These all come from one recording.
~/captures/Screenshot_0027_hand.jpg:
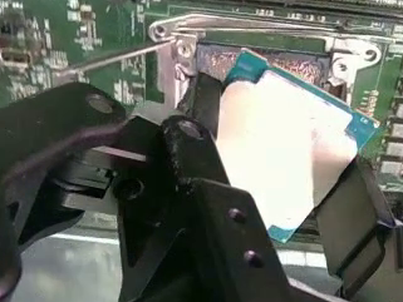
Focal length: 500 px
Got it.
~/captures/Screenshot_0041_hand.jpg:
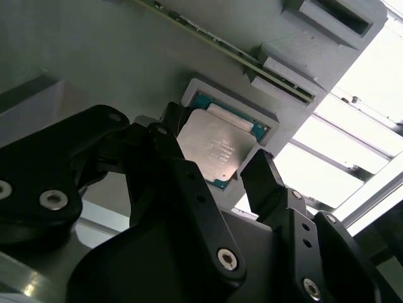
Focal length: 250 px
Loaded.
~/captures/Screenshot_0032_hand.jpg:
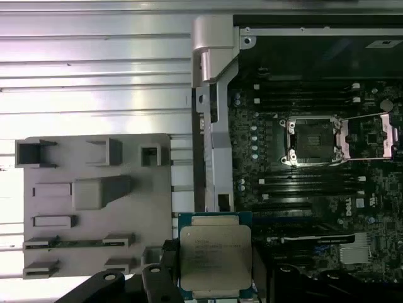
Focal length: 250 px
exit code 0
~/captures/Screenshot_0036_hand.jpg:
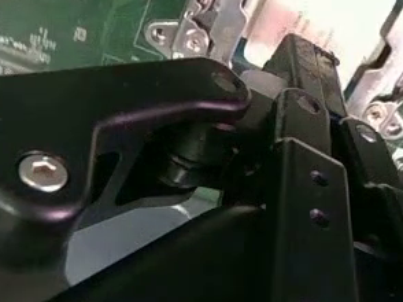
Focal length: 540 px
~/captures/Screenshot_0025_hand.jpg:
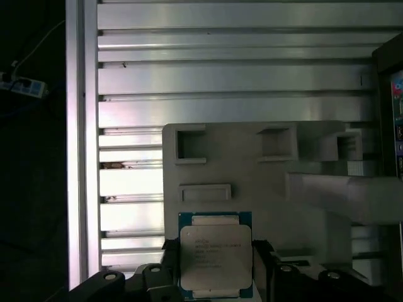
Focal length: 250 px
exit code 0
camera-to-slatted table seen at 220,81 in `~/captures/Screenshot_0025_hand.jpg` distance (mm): 296
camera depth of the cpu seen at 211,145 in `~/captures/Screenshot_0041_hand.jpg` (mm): 150
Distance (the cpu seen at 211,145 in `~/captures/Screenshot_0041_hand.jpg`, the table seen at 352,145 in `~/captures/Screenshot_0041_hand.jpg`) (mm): 100
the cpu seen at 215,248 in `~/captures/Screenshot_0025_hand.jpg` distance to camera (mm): 142
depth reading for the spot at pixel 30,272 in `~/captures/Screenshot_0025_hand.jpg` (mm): 1050
